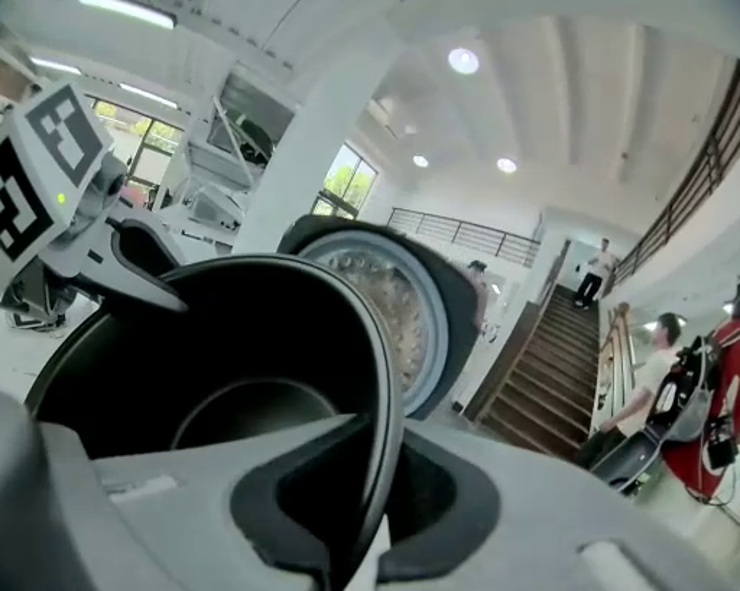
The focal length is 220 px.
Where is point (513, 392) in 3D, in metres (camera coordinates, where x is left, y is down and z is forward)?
(-1.654, 1.105, 2.082)

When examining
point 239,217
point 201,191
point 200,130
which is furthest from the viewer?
point 239,217

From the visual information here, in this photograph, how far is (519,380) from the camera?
221.0 cm

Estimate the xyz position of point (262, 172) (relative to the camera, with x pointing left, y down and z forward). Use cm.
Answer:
(59.6, -68.4, 104.9)

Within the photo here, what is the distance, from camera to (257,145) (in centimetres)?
97.9

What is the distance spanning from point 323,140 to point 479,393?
2337 mm

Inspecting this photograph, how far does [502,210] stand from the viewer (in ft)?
17.586

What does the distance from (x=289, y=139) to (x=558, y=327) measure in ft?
14.489

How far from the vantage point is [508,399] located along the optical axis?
6.600 ft

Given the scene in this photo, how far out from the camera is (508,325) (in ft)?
5.970

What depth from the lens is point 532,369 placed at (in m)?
2.335

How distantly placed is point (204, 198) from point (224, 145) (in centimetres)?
42.5

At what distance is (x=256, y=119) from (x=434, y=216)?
6.255 m

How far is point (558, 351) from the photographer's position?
2.542 m

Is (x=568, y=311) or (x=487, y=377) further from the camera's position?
(x=568, y=311)

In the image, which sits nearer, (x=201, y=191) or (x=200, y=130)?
(x=200, y=130)

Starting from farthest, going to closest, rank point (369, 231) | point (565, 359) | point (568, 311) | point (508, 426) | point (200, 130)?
point (568, 311), point (565, 359), point (508, 426), point (200, 130), point (369, 231)

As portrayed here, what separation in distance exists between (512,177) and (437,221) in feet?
8.545

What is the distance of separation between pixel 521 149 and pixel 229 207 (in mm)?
6884

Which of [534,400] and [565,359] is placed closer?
[534,400]

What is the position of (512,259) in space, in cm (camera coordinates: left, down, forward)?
(-377.4, -98.7, 512.0)

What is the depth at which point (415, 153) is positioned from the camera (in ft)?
19.936

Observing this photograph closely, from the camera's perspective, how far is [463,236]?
5.953m
